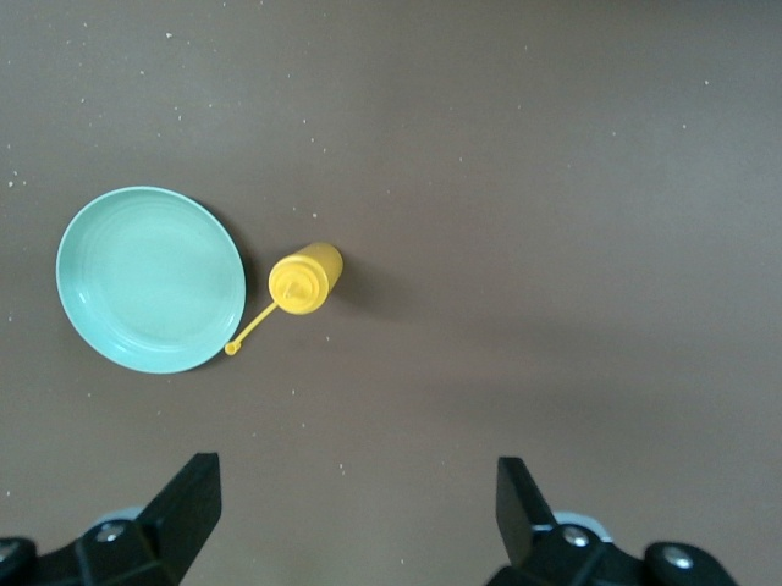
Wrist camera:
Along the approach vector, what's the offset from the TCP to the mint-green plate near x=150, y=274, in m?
It's 0.356m.

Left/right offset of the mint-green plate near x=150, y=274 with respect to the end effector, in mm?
249mm left, roughly.

